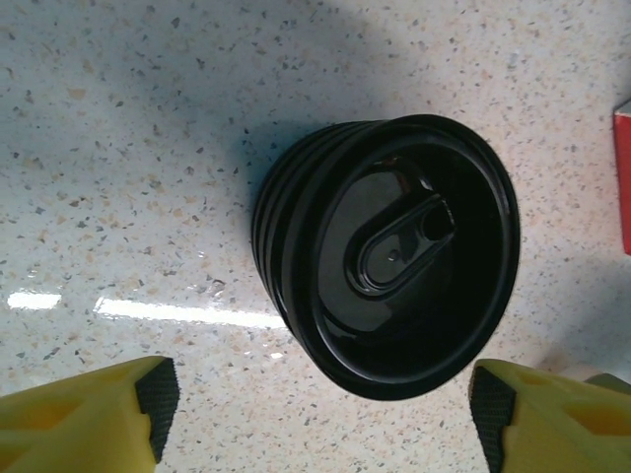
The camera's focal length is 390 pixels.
Input: Distance of the spot at (133, 381) relative to the spot at (37, 263) in inches?
Output: approximately 3.9 in
Input: Distance of the spot at (625, 286) relative to the spot at (173, 203) in inches?
Output: approximately 12.8 in
Input: Distance of the spot at (433, 407) relative to the spot at (58, 216) in inches?
Output: approximately 9.1 in
Input: Camera-to-spot at (433, 407) range in inches?
Output: approximately 9.6 in
Input: I'm trying to tell which is farther from the camera, the spot at (173, 203) or the spot at (133, 381).
Output: the spot at (173, 203)
Input: Estimate how far from the lens the spot at (625, 286) is. (in inches)
Output: approximately 11.3 in
